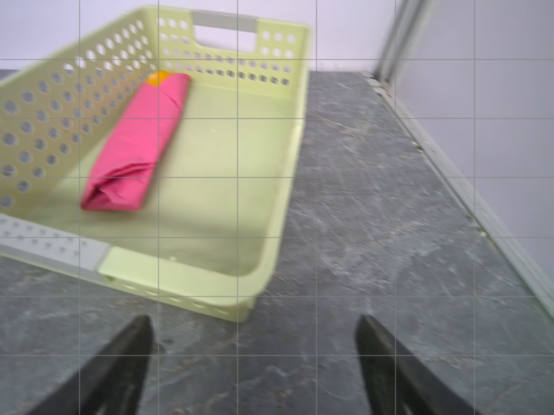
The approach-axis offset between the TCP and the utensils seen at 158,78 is 26.4 centimetres.
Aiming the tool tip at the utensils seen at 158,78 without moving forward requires 11.3 centimetres to the left and 7.1 centimetres up.
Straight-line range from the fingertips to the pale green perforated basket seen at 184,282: 3.1 centimetres.
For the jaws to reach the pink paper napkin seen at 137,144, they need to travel 10.4 centimetres to the left, 2.4 centimetres up and 15.6 centimetres forward.
